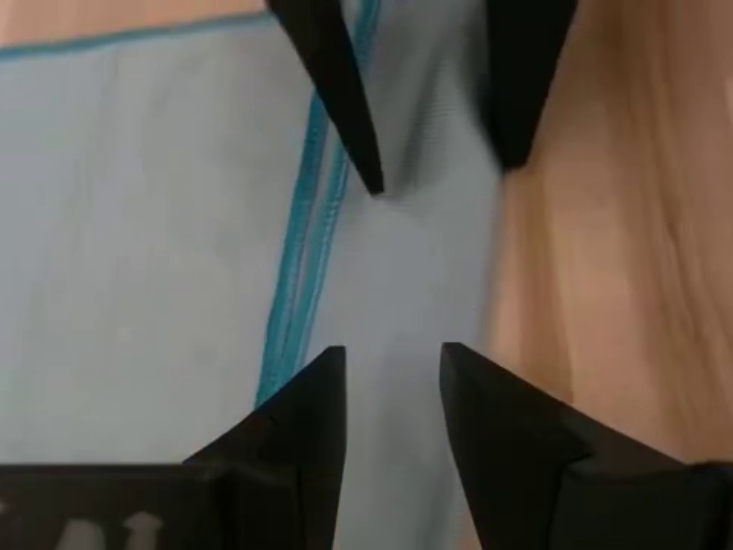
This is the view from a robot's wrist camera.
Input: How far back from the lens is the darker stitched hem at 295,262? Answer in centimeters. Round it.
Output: The camera is 15 cm from the darker stitched hem at 295,262.
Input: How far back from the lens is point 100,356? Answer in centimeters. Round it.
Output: The camera is 16 cm from point 100,356.
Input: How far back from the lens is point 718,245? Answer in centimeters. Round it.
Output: The camera is 12 cm from point 718,245.
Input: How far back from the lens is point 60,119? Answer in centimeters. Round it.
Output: The camera is 19 cm from point 60,119.
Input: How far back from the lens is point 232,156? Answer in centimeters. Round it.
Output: The camera is 16 cm from point 232,156.
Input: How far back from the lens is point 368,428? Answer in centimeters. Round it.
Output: The camera is 13 cm from point 368,428.
